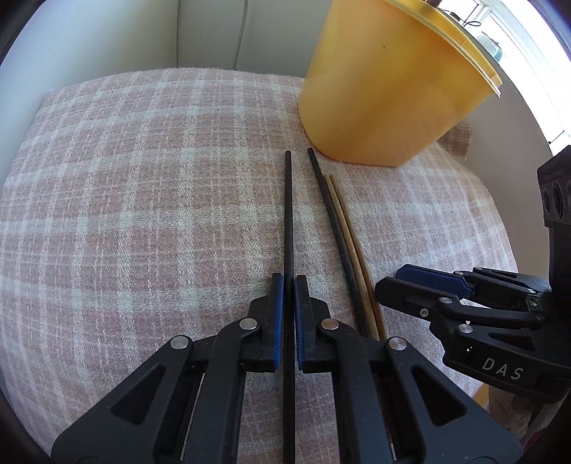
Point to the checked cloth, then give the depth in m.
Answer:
(143, 214), 0.091 m

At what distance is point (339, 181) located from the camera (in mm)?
141

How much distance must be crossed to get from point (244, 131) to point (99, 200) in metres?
0.10

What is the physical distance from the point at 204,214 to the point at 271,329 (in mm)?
61

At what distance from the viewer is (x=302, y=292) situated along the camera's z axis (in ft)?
0.32

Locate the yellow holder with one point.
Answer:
(385,89)

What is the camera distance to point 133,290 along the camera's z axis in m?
0.08

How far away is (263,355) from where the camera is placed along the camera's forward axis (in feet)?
0.23

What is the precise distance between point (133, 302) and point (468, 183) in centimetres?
35.5

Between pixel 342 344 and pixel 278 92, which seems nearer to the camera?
pixel 342 344

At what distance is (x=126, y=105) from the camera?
0.11m

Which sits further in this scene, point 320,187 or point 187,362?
point 320,187

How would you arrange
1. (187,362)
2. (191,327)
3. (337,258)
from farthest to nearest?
(337,258), (191,327), (187,362)

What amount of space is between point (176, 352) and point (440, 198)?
23.1 centimetres

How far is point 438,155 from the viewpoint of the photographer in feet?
0.69

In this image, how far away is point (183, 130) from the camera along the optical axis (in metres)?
0.12

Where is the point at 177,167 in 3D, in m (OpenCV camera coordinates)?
(-0.058, -0.034, 0.106)

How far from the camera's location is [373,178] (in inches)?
5.98

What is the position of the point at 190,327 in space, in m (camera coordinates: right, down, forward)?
(-0.040, 0.041, 0.082)
